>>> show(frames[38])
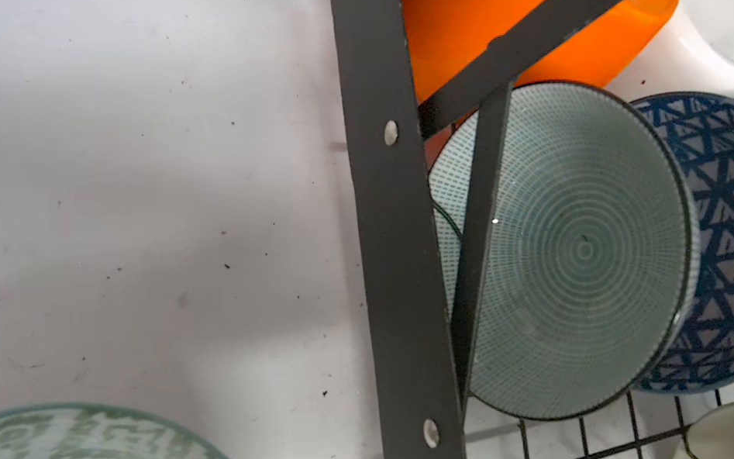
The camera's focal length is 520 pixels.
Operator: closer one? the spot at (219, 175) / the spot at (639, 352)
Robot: Of the spot at (219, 175) and the spot at (639, 352), the shallower in depth is the spot at (639, 352).
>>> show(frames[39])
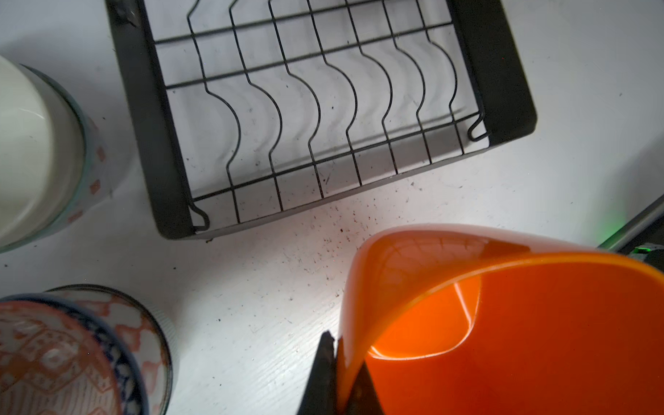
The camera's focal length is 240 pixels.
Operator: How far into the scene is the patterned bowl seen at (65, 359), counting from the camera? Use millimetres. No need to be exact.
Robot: From where the picture was taken, the patterned bowl seen at (65, 359) is about 112 mm away.
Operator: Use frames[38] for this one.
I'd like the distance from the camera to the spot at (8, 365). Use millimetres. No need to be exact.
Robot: Along the camera's viewing axis, the spot at (8, 365) is 166 mm out.
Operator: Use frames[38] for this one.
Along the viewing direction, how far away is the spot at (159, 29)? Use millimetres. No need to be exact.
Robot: The spot at (159, 29) appears at a camera distance of 217 mm.
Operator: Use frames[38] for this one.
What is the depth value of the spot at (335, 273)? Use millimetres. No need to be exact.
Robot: Relative to the camera, the spot at (335, 273) sits at a depth of 225 mm.
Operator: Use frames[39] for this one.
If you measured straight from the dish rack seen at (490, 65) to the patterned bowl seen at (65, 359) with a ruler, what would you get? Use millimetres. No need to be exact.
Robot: Between the dish rack seen at (490, 65) and the patterned bowl seen at (65, 359), the distance is 334 mm.
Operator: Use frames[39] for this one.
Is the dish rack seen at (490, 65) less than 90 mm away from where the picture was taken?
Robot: Nope
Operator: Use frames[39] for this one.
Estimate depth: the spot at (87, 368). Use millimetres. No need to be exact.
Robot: The spot at (87, 368) has a depth from the camera of 115 mm.
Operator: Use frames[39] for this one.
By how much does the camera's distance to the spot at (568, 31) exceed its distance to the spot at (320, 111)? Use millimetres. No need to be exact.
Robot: The extra depth of the spot at (568, 31) over the spot at (320, 111) is 57 mm.
